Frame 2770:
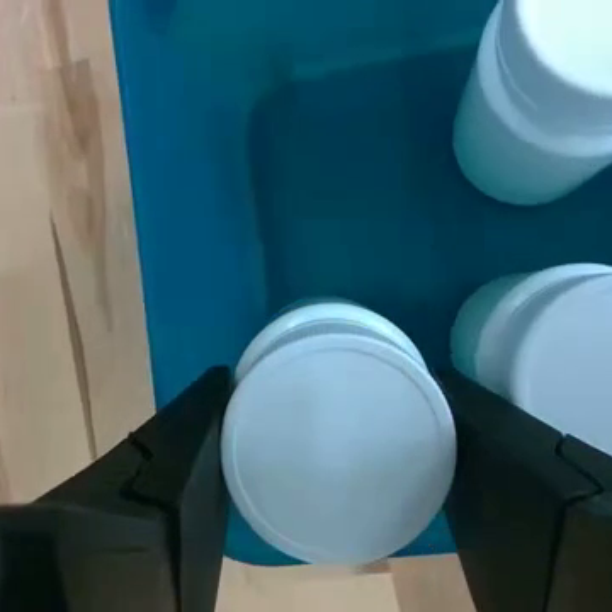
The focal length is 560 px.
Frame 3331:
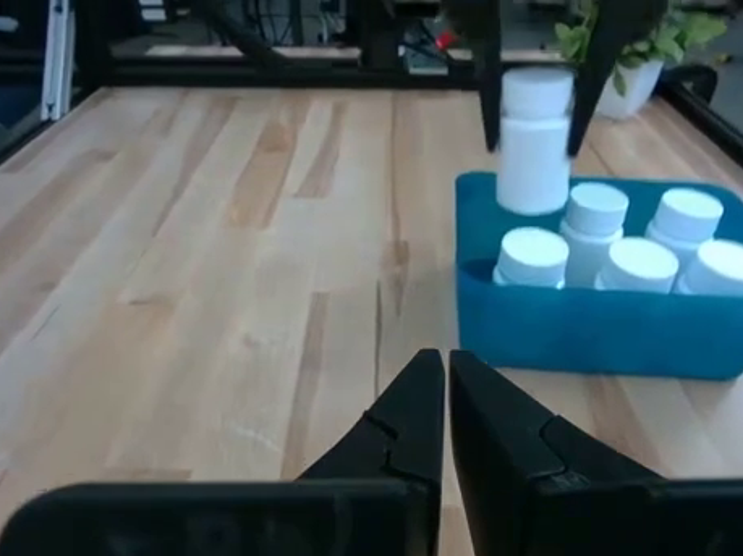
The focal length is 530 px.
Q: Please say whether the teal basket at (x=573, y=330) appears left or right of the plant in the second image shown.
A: Left
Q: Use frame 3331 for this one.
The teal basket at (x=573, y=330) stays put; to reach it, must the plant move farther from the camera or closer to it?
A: Closer
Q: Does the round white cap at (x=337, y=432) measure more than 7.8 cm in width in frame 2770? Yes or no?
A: No
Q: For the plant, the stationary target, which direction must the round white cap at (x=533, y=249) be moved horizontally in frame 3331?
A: Right
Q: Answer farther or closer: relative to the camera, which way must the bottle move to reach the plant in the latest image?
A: Farther
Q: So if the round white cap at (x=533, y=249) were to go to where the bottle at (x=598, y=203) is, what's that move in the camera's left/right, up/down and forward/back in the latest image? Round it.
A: 5 cm to the right / 3 cm up / 4 cm forward
